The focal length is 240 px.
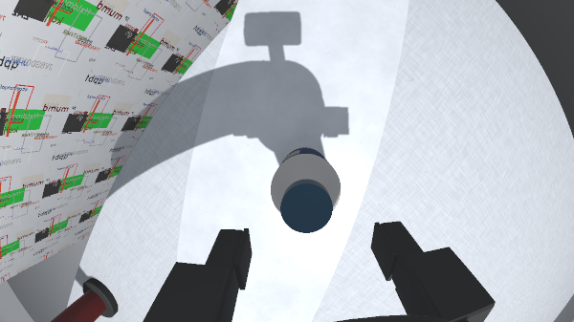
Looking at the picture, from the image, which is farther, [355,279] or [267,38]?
[355,279]

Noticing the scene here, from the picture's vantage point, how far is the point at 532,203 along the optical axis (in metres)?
0.260

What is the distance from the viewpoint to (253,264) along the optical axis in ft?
0.980

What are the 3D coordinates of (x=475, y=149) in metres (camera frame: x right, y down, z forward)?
(0.261, -0.015, 0.261)

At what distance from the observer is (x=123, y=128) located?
0.706 meters

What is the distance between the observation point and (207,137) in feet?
0.927

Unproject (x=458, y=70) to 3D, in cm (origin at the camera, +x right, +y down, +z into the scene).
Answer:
(23.1, -12.1, 25.0)

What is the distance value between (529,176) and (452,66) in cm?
24.2

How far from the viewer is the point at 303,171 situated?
6.21 inches

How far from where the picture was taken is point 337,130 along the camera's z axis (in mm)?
271

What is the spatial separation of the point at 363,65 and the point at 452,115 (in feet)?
0.452

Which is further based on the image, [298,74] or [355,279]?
[355,279]

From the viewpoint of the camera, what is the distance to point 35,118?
1.076 ft

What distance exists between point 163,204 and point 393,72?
0.347 meters

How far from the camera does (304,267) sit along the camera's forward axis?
0.294 m

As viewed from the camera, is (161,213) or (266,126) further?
(161,213)

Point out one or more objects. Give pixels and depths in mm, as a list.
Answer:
- bottle [306,195]: 134 mm

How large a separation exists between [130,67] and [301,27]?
538mm
